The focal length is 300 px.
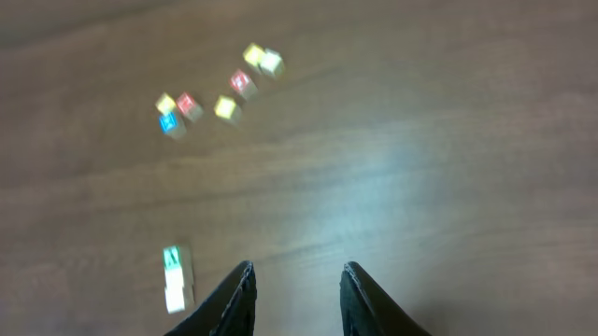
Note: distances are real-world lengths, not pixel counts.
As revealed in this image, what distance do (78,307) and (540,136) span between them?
2.548 feet

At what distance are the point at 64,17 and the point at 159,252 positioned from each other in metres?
0.641

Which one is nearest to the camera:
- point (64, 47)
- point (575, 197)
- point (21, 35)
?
point (575, 197)

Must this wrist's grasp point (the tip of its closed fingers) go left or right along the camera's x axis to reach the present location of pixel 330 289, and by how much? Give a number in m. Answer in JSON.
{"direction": "right", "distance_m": 0.048}

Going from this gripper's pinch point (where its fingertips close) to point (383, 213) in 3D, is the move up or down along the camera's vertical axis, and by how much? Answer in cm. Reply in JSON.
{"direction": "down", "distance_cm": 3.2}

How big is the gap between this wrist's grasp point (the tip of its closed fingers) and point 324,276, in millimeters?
364

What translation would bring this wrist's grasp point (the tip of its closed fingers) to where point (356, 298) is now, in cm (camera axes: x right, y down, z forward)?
(1.5, -0.2, -1.9)

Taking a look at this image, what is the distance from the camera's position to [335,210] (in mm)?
454

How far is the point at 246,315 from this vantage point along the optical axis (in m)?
0.085

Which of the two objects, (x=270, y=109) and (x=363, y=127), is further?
(x=270, y=109)

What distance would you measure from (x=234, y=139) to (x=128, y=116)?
249 millimetres

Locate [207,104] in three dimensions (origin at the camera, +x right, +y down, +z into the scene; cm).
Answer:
(-16.5, -11.7, 56.4)

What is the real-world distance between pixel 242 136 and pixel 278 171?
0.095 m

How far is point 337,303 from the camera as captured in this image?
0.422m

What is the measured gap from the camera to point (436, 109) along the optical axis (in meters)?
0.454

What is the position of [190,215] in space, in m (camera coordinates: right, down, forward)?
(-0.181, 0.083, 0.516)

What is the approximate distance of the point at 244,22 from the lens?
1.946 ft

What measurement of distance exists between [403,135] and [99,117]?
600mm

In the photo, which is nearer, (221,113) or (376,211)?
(376,211)

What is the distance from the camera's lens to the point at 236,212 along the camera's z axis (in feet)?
1.622

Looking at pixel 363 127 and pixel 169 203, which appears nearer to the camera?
pixel 363 127

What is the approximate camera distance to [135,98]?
0.615 meters

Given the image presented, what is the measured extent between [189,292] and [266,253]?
0.445 ft

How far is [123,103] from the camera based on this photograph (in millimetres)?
621

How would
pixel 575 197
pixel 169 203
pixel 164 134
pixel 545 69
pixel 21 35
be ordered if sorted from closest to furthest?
pixel 575 197 < pixel 545 69 < pixel 169 203 < pixel 164 134 < pixel 21 35

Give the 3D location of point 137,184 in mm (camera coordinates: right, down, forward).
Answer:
(-293, 33, 559)

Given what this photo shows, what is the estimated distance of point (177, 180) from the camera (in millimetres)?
539
